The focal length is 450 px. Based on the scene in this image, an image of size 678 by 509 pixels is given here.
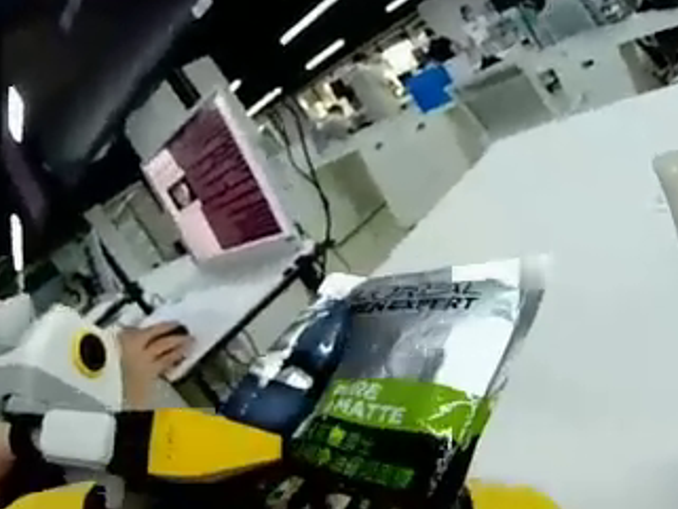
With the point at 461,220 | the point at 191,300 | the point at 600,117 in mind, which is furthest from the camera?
the point at 600,117

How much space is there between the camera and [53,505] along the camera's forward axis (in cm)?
7.7

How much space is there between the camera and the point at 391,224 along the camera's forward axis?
369.1 cm

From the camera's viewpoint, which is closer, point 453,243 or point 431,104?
point 453,243

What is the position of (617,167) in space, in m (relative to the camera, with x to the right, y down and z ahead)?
(0.447, -0.144, 0.604)

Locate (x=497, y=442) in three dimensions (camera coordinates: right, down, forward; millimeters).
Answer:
(126, 140, 308)

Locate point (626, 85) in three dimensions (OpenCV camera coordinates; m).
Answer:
(1.484, -0.873, 1.819)

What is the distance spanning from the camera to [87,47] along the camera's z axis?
0.535 metres

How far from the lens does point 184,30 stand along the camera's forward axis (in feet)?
1.398

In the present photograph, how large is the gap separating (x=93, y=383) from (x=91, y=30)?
1.760 feet

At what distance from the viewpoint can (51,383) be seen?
18.6cm

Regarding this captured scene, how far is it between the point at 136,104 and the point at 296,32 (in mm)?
5511

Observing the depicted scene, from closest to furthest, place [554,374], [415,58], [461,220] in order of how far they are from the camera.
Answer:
[554,374] < [461,220] < [415,58]

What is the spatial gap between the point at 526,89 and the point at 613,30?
1194 millimetres

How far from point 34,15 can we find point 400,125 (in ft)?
8.914

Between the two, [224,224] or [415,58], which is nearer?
[224,224]

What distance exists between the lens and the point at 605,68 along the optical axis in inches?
72.55

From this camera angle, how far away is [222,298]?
0.613m

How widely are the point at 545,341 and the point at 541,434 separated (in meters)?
0.112

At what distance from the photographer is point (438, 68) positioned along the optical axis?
279.4 centimetres

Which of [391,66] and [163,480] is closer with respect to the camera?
[163,480]

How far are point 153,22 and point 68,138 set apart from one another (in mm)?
406

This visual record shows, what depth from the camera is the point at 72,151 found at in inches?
28.70
